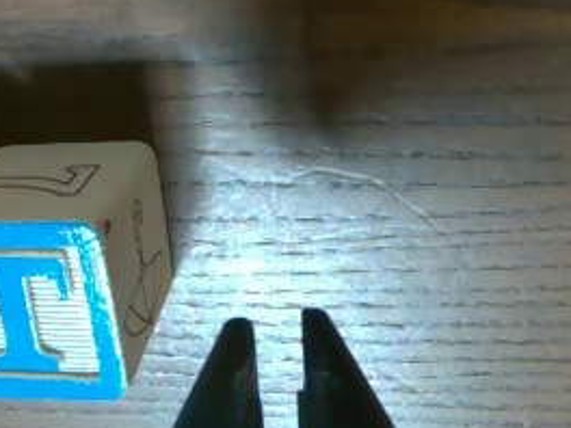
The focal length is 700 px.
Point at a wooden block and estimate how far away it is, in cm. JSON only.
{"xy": [40, 260], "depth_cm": 9.8}
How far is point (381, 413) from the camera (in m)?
0.067
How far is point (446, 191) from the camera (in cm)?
12.0
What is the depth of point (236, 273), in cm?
13.0
